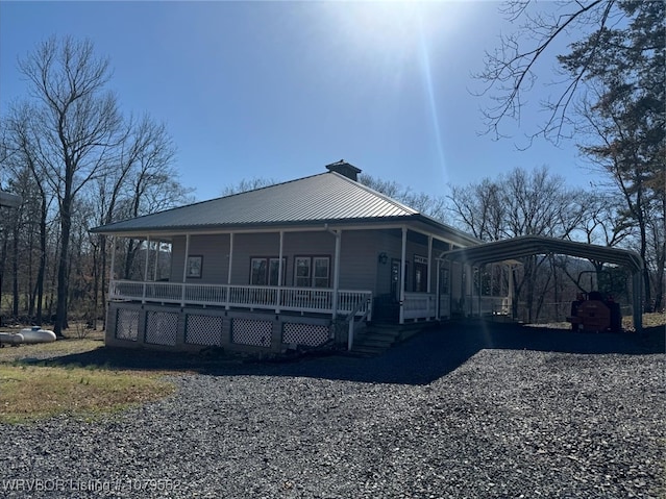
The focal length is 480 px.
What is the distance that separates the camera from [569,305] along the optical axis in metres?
39.4

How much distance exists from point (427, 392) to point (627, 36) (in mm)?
6868

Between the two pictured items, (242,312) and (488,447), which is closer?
(488,447)

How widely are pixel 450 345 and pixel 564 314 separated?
31.1 metres

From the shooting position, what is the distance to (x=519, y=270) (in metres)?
40.9

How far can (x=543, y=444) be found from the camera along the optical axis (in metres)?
5.10

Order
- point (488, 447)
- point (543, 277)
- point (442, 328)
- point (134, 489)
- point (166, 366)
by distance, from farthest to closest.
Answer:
point (543, 277) > point (442, 328) > point (166, 366) > point (488, 447) > point (134, 489)

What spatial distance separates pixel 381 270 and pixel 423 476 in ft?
40.9

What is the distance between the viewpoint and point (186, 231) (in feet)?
59.9

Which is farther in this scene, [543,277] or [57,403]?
[543,277]

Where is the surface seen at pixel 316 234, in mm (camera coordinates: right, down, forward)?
(-615, -540, 17718)

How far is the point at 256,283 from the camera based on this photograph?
1886 centimetres

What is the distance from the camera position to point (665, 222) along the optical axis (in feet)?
76.2

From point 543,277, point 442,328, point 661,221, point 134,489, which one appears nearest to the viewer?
point 134,489

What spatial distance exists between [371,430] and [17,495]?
371 cm

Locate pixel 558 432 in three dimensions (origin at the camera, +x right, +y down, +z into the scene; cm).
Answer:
(256, 208, 545)

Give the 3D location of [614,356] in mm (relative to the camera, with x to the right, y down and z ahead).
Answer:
(6466, 2466, 11030)

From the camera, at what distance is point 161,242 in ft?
75.6

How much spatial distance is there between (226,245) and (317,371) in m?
9.97

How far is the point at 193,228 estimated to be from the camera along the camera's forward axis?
17.7 metres

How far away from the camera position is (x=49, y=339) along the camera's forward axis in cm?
2405

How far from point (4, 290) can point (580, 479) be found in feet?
140

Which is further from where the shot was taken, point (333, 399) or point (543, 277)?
point (543, 277)
